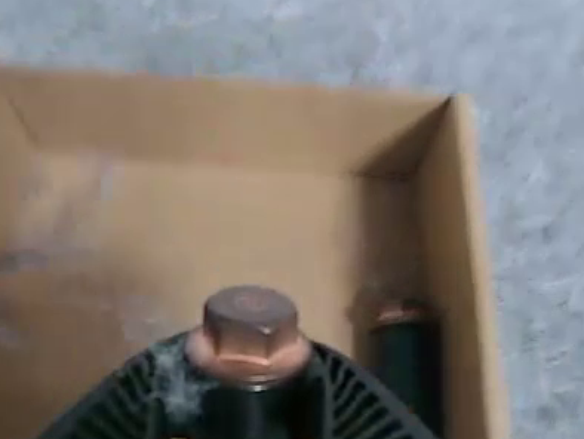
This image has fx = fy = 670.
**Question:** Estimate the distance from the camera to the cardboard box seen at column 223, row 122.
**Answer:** It's about 22.5 cm away.

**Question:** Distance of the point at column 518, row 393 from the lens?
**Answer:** It's roughly 21.2 cm from the lens.

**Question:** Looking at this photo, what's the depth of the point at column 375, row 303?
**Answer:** 22.4 cm from the camera.

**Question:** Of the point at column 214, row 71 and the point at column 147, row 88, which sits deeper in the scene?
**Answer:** That's the point at column 214, row 71.

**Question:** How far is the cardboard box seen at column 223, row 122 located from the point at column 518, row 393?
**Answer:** About 13.0 cm apart.

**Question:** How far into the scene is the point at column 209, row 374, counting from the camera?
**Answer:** Roughly 10.5 cm from the viewpoint.

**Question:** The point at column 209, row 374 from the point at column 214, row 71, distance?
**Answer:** Roughly 18.9 cm in a straight line.

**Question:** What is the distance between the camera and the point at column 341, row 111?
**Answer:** I'd estimate 21.7 cm.

